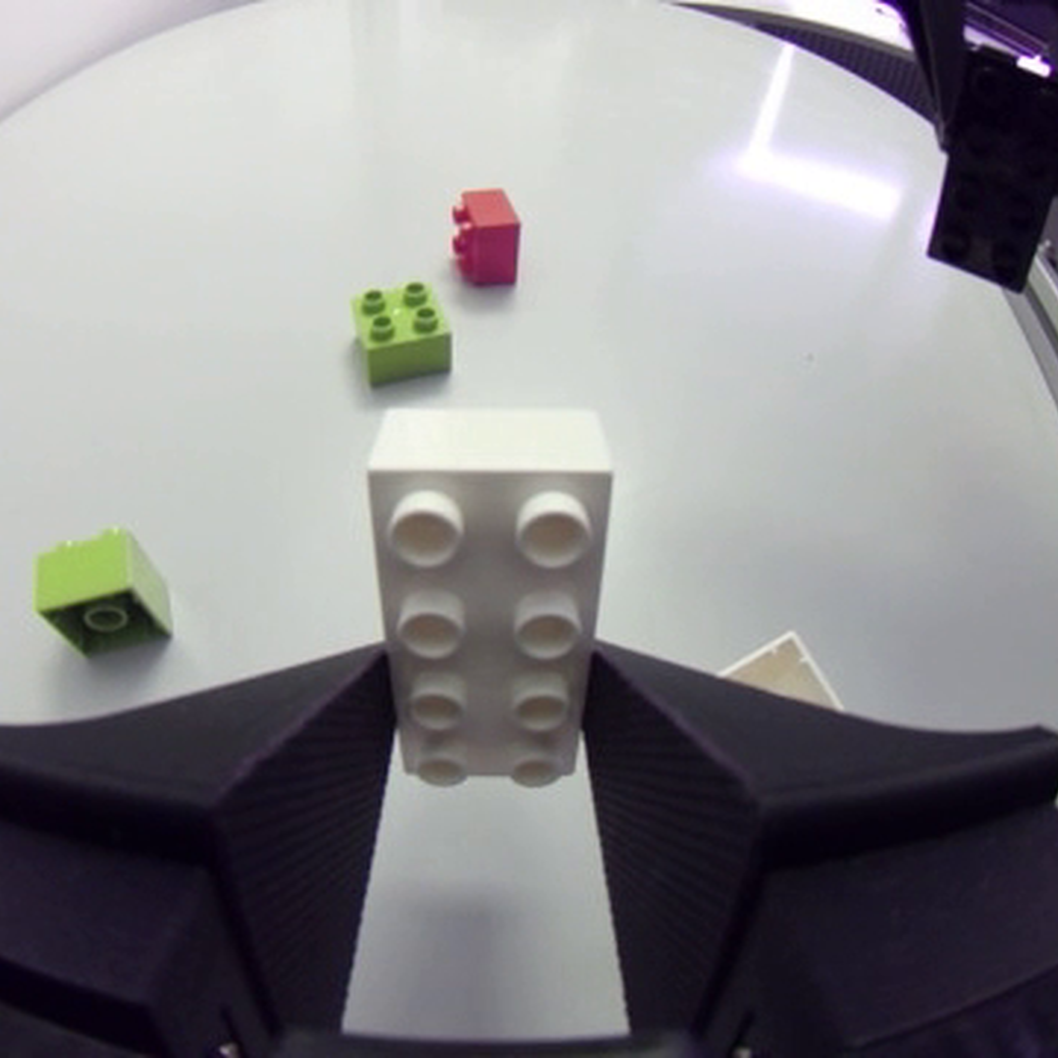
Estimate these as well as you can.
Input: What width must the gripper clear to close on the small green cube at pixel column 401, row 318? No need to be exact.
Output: 3cm
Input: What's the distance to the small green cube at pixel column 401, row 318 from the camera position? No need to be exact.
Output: 24cm
